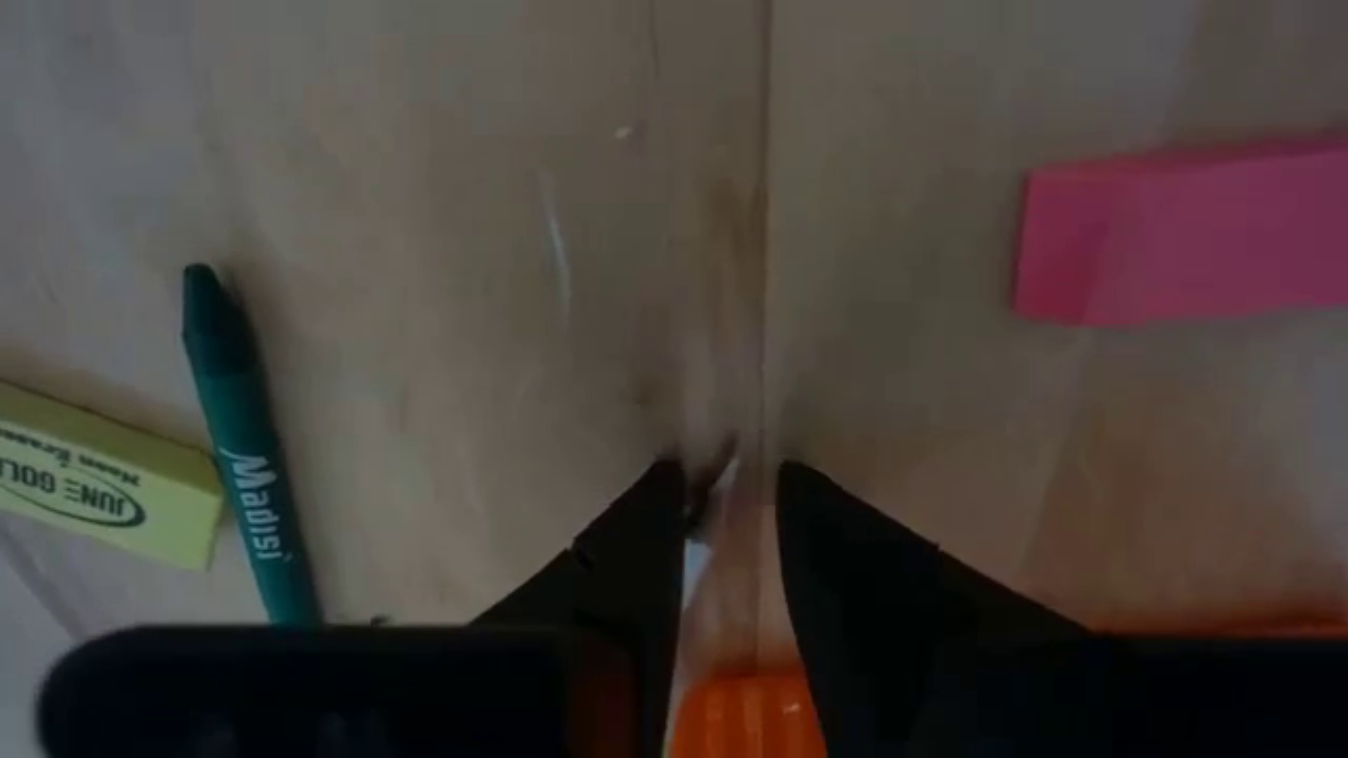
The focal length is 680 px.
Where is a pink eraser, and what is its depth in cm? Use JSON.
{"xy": [1184, 228], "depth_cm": 7.8}
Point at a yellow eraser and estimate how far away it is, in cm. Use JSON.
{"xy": [95, 479], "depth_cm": 10.2}
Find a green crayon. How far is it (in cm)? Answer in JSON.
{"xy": [245, 464], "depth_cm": 9.9}
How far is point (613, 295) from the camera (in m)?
0.090
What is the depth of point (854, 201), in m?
0.082
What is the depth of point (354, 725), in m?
0.035
